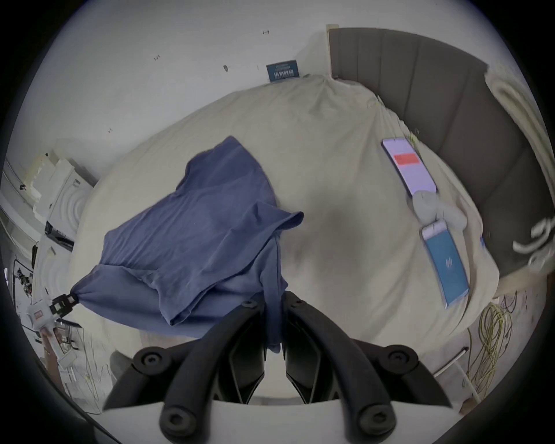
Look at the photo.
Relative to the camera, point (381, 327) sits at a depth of 17.5 cm.
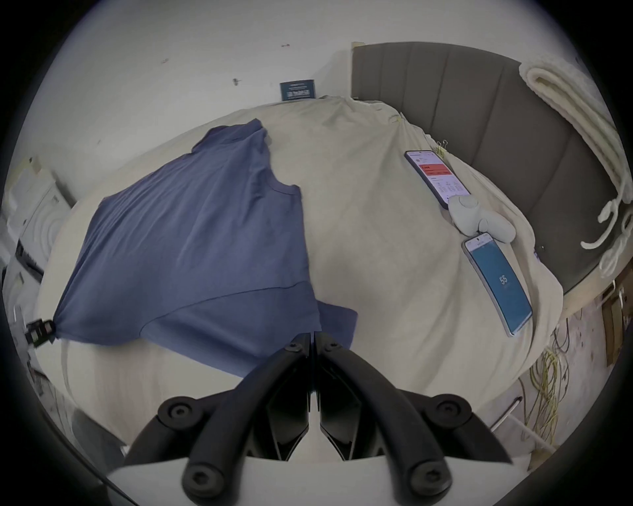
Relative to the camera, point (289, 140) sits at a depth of 38.7 cm.
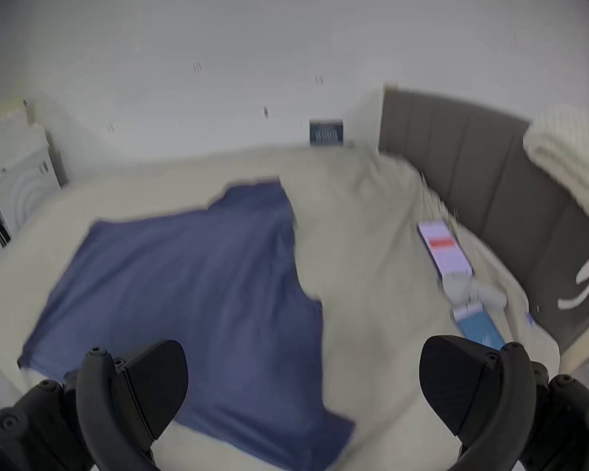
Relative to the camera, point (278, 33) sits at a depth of 79.5 cm.
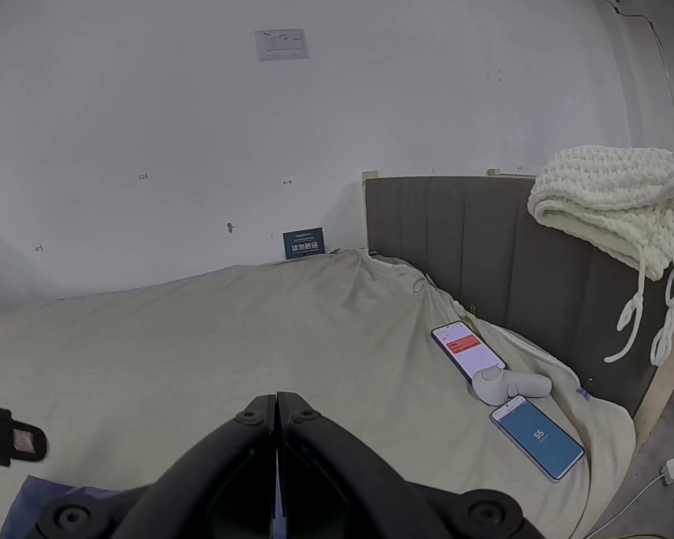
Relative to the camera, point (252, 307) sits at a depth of 78.2 cm.
